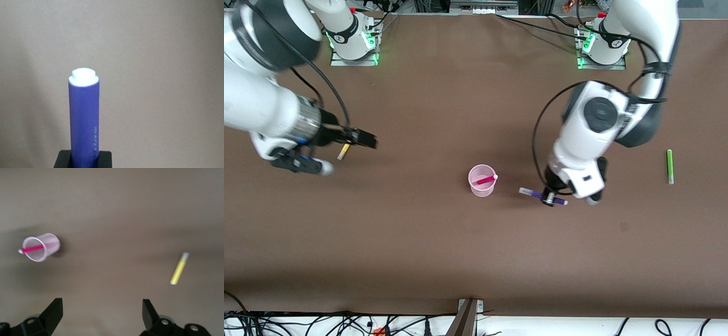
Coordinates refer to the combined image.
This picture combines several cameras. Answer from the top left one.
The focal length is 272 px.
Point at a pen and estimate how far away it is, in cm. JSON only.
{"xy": [85, 132], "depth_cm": 13.9}
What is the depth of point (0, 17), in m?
0.34
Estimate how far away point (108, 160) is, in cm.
14.8
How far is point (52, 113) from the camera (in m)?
0.36
